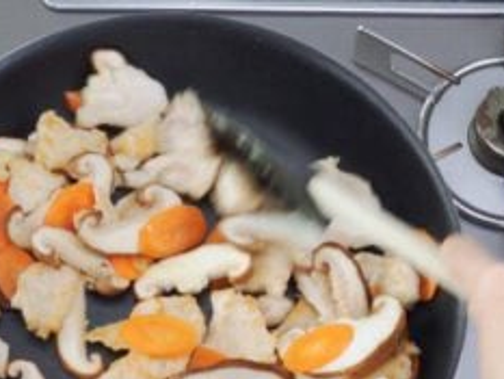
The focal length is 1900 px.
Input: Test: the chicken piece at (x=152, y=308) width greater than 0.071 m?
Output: no
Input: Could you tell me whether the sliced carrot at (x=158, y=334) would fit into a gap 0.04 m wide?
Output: yes
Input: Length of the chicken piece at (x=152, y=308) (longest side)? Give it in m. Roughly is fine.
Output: 0.05
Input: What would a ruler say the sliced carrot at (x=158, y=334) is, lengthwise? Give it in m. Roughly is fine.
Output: 0.04
